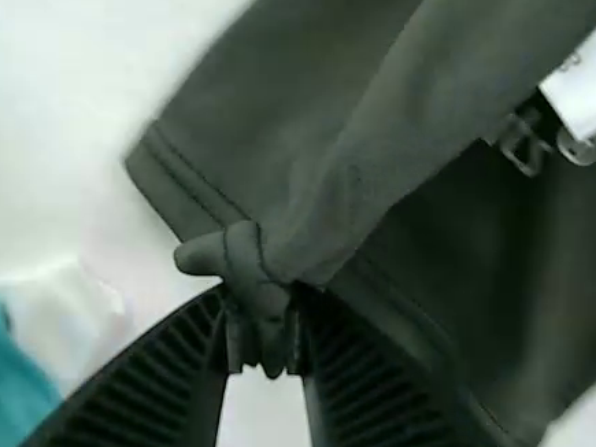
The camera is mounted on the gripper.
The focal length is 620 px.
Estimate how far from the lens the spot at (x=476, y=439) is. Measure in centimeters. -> roughly 8.5 cm
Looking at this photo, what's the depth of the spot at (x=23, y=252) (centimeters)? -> roughly 24.4 cm
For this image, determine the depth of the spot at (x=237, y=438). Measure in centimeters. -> roughly 24.4 cm
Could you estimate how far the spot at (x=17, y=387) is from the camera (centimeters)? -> roughly 23.2 cm
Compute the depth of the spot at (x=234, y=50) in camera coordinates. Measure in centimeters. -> roughly 21.2 cm
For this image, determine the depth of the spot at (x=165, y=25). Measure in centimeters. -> roughly 21.7 cm
